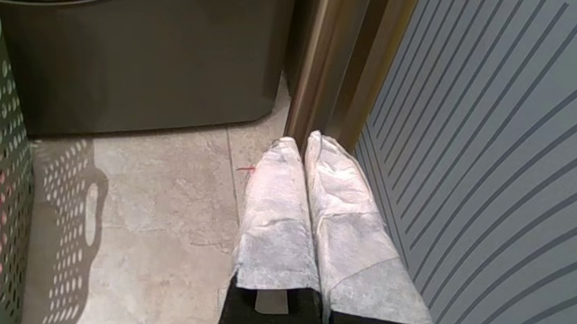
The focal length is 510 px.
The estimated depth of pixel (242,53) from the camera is 30.9 in.
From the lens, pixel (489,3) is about 10.2 in away.
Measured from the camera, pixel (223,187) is 34.0 in away.
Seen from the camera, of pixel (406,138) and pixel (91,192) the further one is pixel (91,192).
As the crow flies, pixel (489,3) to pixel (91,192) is 27.7 in.
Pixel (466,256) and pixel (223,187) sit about 23.7 in from each other.
